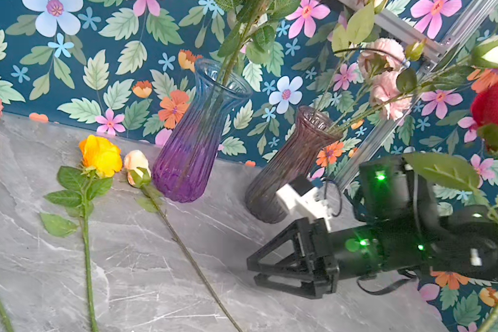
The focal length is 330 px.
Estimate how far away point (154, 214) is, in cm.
56.5
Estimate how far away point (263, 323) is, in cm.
50.3
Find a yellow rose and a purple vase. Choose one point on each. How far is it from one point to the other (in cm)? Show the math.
Yellow rose: pixel (100, 152), depth ≈ 54.4 cm
Purple vase: pixel (182, 167), depth ≈ 57.6 cm
Gap across the image ≈ 13.2 cm
Depth gap = 57.6 − 54.4 = 3.2 cm
Straight-line distance = √(gap across the image² + depth gap²) = √(13.2² + 3.2²) = 13.6 cm
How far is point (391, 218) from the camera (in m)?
0.38
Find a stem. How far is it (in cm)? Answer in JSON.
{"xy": [84, 220], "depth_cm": 48.8}
